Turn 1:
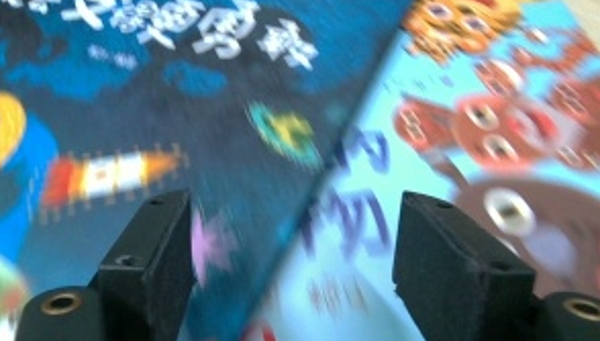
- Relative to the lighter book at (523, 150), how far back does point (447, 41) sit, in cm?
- 3.1 centimeters more distance.
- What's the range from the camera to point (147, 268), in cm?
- Maybe 6.3 centimeters.
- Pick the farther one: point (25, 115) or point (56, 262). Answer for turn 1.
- Point (25, 115) is farther.
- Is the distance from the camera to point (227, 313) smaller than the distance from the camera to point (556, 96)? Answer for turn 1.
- yes
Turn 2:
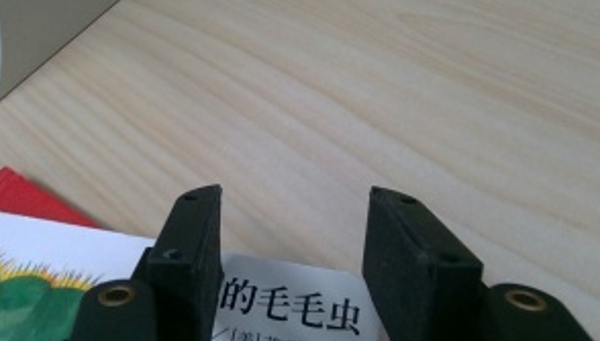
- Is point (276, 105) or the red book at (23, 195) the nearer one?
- That would be the red book at (23, 195).
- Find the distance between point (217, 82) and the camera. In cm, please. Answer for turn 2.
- Roughly 17.3 centimeters.
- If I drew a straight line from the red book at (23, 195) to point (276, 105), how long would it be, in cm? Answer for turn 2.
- My estimate is 9.3 centimeters.
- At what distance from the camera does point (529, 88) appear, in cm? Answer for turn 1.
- 15.9 centimeters.
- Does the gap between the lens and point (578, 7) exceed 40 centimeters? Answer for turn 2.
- no
